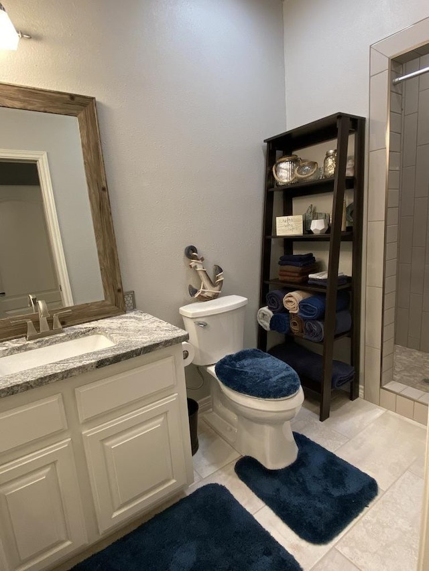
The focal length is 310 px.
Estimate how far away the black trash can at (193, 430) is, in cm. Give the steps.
Opposite edges: (189, 397), (194, 455)
Real span ~ 31.8 cm
Apparent span = sqrt((194 - 189)**2 + (455 - 397)**2) = 58 px
Depth = focal length * real span / apparent span = 310 * 31.8 / 58 = 170.0 cm
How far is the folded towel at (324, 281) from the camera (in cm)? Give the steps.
Opposite edges: (308, 282), (349, 279)
Real span ~ 25.4 cm
Apparent span = sqrt((349 - 308)**2 + (282 - 279)**2) = 41 px
Depth = focal length * real span / apparent span = 310 * 25.4 / 41 = 192.0 cm
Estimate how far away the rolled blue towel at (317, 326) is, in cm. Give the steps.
Opposite edges: (302, 334), (351, 321)
Real span ~ 30.9 cm
Apparent span = sqrt((351 - 302)**2 + (334 - 321)**2) = 51 px
Depth = focal length * real span / apparent span = 310 * 30.9 / 51 = 187.8 cm
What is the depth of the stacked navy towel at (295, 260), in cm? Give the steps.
Opposite edges: (278, 262), (315, 259)
Real span ~ 24.6 cm
Apparent span = sqrt((315 - 278)**2 + (262 - 259)**2) = 37 px
Depth = focal length * real span / apparent span = 310 * 24.6 / 37 = 206.1 cm
